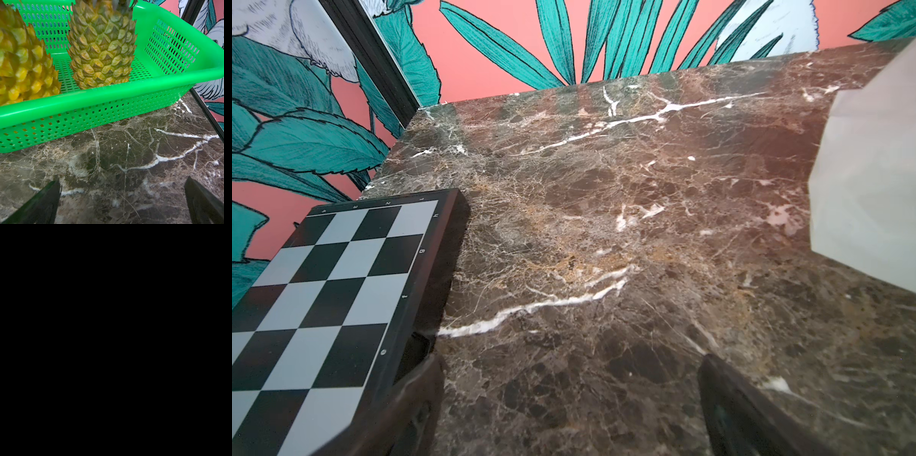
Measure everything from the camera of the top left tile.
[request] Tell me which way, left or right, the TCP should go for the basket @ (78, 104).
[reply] left
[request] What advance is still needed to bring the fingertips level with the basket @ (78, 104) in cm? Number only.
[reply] 2.5
